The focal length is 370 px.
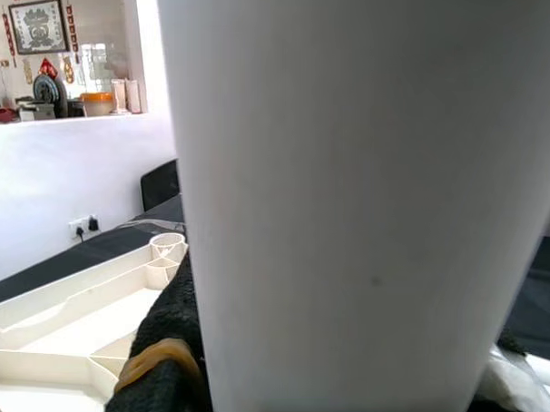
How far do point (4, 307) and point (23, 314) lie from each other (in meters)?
0.018

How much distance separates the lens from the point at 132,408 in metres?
0.060

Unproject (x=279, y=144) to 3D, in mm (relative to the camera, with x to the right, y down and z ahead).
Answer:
(1, -8, 46)

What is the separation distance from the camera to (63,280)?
0.424 m

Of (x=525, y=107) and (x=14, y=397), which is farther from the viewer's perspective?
(x=14, y=397)

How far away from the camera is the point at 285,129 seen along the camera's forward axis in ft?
0.149

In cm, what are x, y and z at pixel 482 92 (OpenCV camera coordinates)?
(2.3, -1.3, 4.1)

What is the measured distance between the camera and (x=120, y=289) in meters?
0.439

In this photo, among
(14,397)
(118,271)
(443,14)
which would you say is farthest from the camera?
(118,271)

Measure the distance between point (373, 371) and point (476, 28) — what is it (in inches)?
1.90

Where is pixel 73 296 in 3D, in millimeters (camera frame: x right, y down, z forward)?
(-219, 99, 397)

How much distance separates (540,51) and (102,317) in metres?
0.445

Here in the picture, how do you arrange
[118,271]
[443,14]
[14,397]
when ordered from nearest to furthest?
[443,14], [14,397], [118,271]

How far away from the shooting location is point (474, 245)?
49mm

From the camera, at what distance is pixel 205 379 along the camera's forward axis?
0.071 m

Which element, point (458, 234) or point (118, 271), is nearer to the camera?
point (458, 234)

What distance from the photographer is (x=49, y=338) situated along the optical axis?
1.187 ft

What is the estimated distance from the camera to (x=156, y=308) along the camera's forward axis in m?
0.073

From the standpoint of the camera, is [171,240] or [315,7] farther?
[171,240]

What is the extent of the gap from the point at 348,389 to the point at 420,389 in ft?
0.039

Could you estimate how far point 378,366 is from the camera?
5.6cm

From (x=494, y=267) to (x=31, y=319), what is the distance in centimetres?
44.0

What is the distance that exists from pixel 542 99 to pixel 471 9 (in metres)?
0.014
